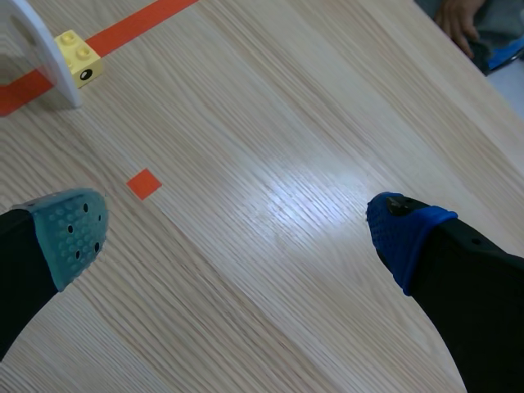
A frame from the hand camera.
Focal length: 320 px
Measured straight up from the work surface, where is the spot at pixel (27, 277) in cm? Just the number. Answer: 16.8
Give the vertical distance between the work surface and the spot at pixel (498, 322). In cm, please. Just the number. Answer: 21.2
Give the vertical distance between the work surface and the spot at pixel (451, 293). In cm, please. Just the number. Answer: 19.9
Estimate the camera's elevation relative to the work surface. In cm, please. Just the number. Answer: 26.5
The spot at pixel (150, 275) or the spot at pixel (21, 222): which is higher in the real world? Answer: spot at pixel (21, 222)
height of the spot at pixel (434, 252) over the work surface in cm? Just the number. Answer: 19.6
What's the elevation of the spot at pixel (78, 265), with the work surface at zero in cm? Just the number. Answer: 15.3
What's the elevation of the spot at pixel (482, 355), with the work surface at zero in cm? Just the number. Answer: 20.6
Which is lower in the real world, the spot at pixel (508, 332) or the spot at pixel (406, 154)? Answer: spot at pixel (406, 154)
